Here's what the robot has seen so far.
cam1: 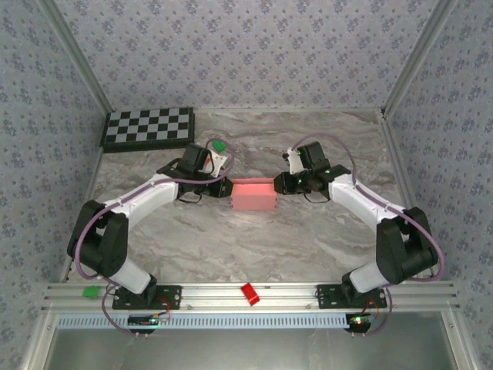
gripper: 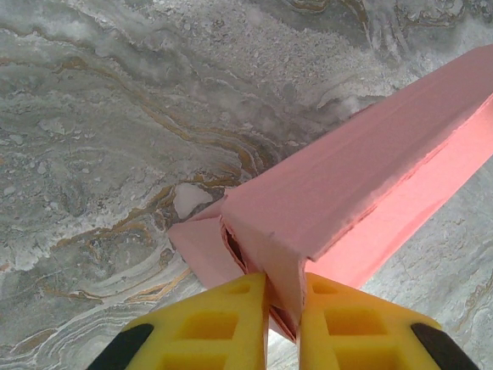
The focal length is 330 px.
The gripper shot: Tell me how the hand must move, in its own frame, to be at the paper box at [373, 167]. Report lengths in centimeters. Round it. It needs 2 centimetres to the right, 4 centimetres up and 0 centimetres forward.
